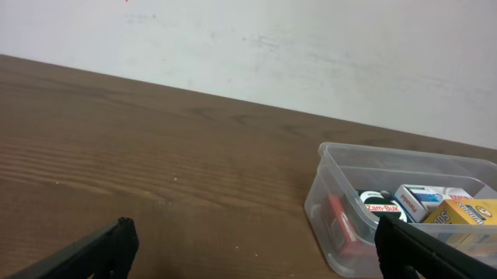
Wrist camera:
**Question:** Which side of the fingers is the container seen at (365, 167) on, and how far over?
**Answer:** Right: 6.3 inches

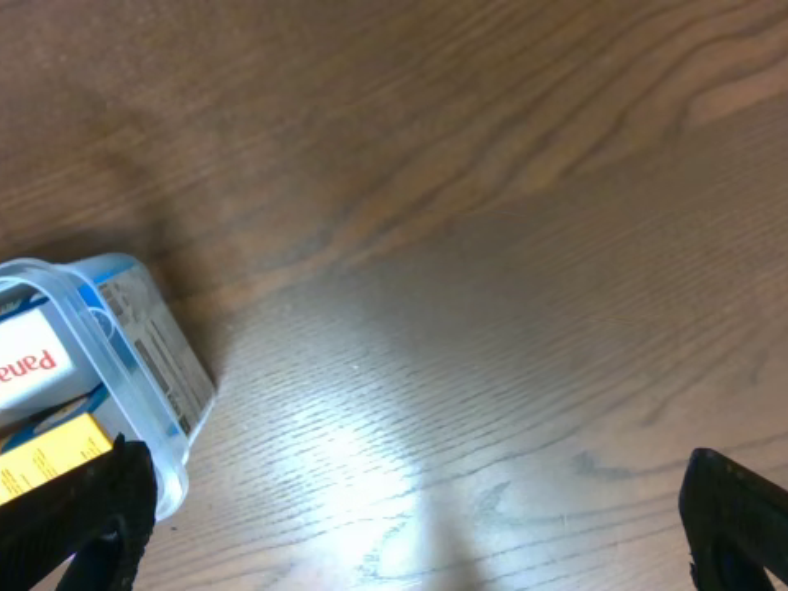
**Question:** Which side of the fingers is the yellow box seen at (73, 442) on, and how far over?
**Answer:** Left: 6.4 inches

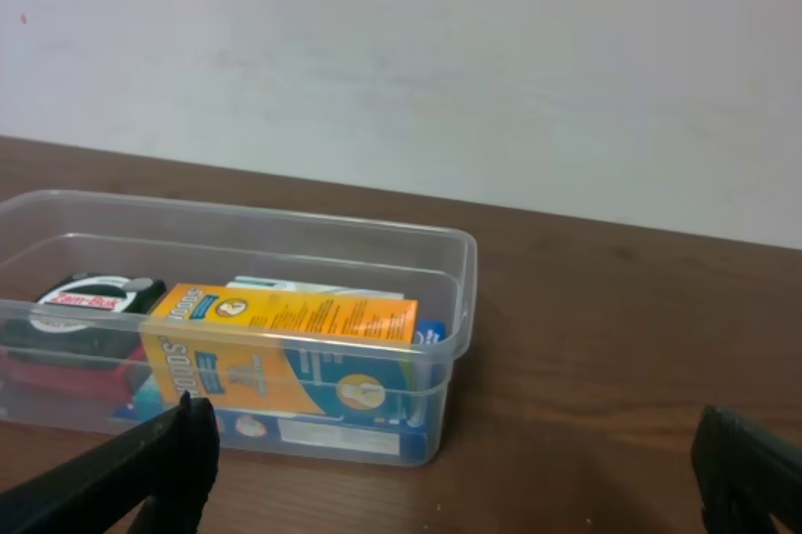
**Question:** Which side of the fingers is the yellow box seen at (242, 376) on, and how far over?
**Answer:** Left: 4.3 inches

